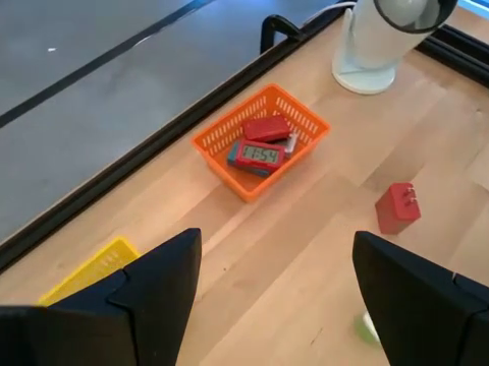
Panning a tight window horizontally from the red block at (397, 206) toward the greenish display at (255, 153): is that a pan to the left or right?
Left.
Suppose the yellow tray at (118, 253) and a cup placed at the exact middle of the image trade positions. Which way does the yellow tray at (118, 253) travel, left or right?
Right.
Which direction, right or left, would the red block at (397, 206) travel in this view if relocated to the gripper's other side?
Left.
